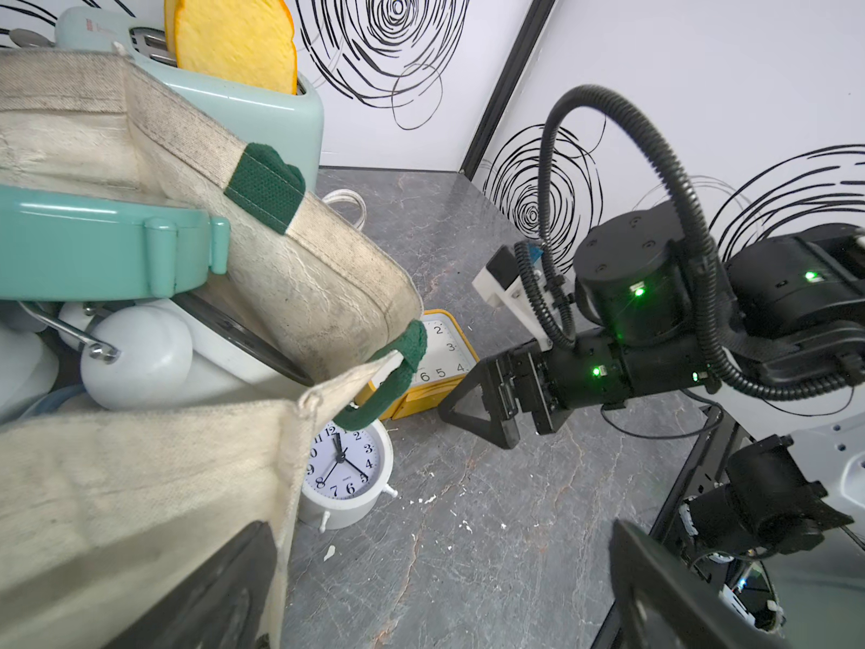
The photo shows the canvas bag at x=79, y=510, relative to the yellow clock at x=451, y=357, on the left.
Best lateral move for the gripper to line up with the white clock at x=350, y=456: left.
Vertical direction in the photo, the yellow clock at x=451, y=357 to the canvas bag at x=79, y=510: down.
the on-screen vertical direction for getting the white clock at x=350, y=456 to the yellow clock at x=451, y=357 is up
